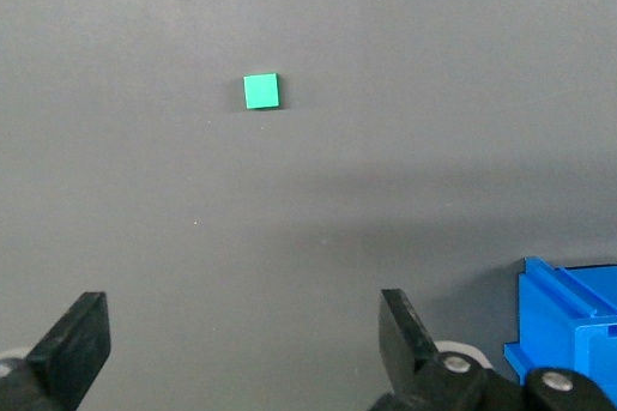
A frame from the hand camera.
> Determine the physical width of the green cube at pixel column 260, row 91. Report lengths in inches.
About 1.6 inches.
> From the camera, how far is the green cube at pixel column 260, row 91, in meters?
About 0.518 meters.
